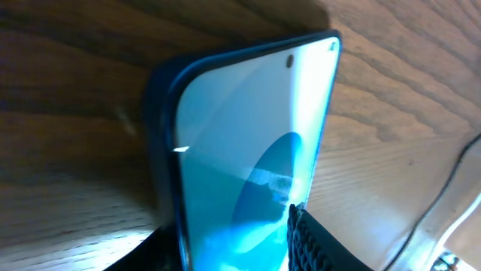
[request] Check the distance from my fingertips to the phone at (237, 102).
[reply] That's about 2.0 inches.
